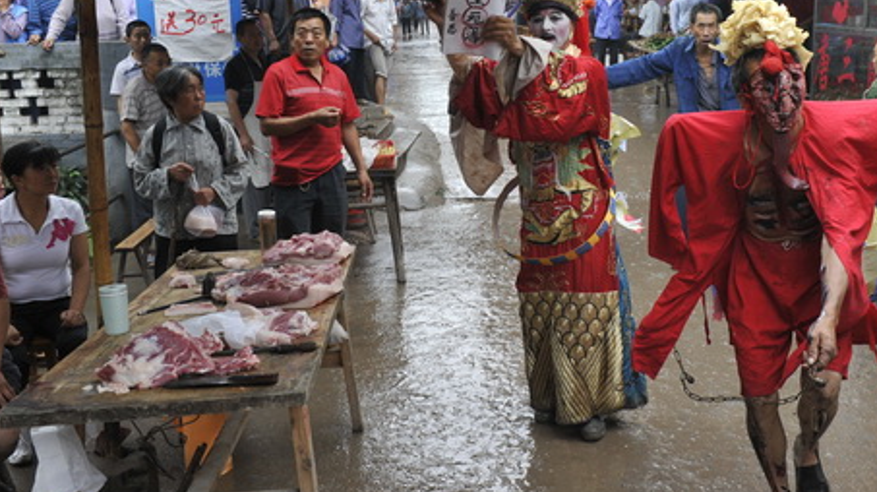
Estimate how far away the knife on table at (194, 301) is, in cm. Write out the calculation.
Opposite edges: (138, 311), (215, 303)
True size: about 30.3 cm
Size in pixels = sqrt((215 - 138)^2 + (311 - 303)^2) = 77 px
Focal length: about 1040 px
Depth = focal length * true size / size in pixels = 1040 * 30.3 / 77 = 409.2 cm
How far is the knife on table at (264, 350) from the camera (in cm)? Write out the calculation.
Opposite edges: (214, 351), (317, 347)
True size: about 34.1 cm
Size in pixels = sqrt((317 - 214)^2 + (351 - 347)^2) = 103 px
Depth = focal length * true size / size in pixels = 1040 * 34.1 / 103 = 344.3 cm
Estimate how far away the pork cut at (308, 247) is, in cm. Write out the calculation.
Opposite edges: (265, 251), (354, 248)
True size: about 38.9 cm
Size in pixels = sqrt((354 - 265)^2 + (251 - 248)^2) = 89 px
Depth = focal length * true size / size in pixels = 1040 * 38.9 / 89 = 454.6 cm
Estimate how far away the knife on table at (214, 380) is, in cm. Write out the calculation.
Opposite edges: (168, 382), (278, 380)
True size: about 33.0 cm
Size in pixels = sqrt((278 - 168)^2 + (382 - 380)^2) = 110 px
Depth = focal length * true size / size in pixels = 1040 * 33.0 / 110 = 312.0 cm
